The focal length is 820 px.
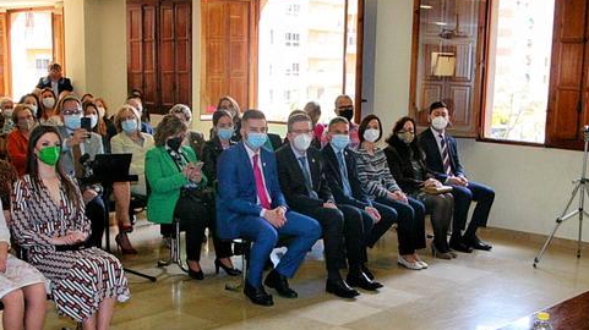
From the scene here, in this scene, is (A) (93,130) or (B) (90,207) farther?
(A) (93,130)

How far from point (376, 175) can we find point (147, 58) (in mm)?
5861

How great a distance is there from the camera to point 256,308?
5.84m

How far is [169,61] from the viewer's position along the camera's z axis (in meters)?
11.9

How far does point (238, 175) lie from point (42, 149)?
6.08ft

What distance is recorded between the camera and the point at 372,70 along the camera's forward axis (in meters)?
9.58

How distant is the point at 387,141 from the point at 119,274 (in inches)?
151

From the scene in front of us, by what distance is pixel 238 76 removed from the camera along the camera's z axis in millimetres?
11270

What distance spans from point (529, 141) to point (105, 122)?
179 inches

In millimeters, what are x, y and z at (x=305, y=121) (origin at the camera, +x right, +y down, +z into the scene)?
(90, -338, 6699)

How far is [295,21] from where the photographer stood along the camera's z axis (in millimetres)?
11897

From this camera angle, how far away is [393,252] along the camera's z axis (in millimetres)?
7884

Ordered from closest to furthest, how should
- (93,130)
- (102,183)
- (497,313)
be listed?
1. (497,313)
2. (102,183)
3. (93,130)

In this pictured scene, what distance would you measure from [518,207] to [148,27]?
6.15 m

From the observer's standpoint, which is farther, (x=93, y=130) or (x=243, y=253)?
(x=93, y=130)

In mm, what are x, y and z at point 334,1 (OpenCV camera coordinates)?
(586, -2321, 12178)

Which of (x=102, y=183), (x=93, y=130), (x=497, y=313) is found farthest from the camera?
(x=93, y=130)

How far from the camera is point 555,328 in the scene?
115 inches

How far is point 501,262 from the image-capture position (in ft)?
24.6

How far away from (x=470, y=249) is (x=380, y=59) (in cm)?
265

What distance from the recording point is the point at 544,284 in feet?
22.0

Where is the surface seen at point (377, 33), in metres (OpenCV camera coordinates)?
(0.95, -1.47, 9.54)
